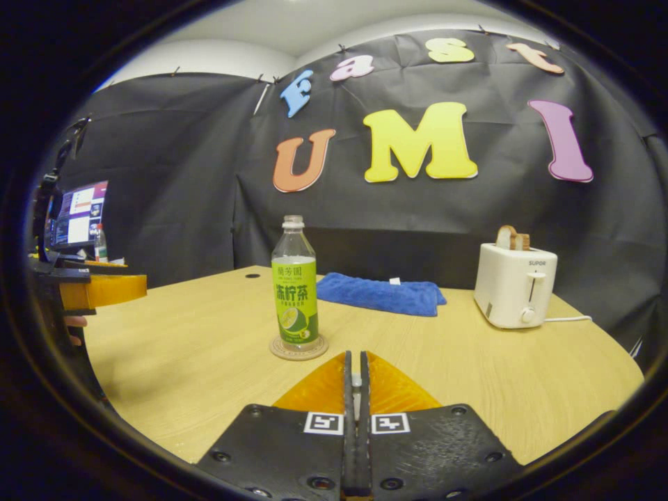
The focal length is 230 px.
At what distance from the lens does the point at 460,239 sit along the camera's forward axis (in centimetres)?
53.2

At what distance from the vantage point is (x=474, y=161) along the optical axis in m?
0.48

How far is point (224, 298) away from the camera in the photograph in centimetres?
51.3

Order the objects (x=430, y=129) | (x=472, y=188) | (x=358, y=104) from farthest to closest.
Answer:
(x=358, y=104)
(x=430, y=129)
(x=472, y=188)

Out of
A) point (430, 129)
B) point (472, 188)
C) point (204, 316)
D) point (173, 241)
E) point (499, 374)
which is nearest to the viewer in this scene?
point (499, 374)

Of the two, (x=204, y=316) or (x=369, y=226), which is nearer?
(x=204, y=316)

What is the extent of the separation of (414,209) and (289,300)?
1.619ft

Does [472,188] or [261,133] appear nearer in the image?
[472,188]

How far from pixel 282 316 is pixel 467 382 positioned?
255mm

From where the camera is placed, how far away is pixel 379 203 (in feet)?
2.20

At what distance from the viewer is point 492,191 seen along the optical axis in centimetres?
46.0

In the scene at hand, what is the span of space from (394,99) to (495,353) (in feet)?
2.95

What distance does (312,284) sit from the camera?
0.925 ft

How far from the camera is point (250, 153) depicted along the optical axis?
1041 millimetres

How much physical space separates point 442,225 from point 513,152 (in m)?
0.33

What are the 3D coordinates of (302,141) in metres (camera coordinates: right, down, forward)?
(-0.153, -0.545, 0.865)

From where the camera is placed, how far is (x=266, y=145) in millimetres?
997

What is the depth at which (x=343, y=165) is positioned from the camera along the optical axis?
743 millimetres

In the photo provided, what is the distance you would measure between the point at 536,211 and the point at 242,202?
1201mm

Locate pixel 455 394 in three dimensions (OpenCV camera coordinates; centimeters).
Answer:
(12.8, 18.1, 16.7)

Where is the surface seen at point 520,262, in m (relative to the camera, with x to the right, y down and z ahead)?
(0.310, 0.021, 0.273)

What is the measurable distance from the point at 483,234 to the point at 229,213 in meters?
1.12
